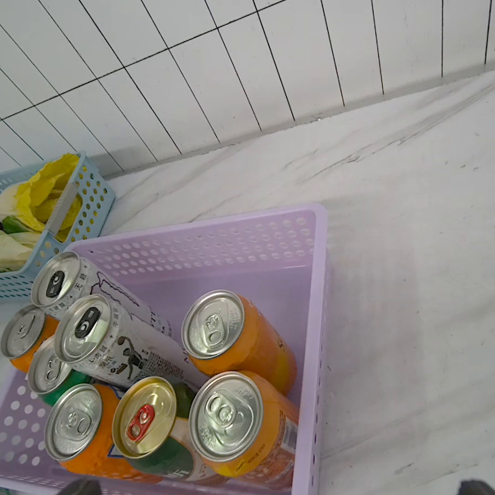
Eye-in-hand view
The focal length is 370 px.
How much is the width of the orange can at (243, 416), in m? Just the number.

0.075

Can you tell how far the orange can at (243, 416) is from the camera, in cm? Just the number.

23.9

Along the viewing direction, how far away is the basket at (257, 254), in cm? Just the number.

41.9

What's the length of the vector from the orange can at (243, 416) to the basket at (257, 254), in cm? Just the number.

21.3

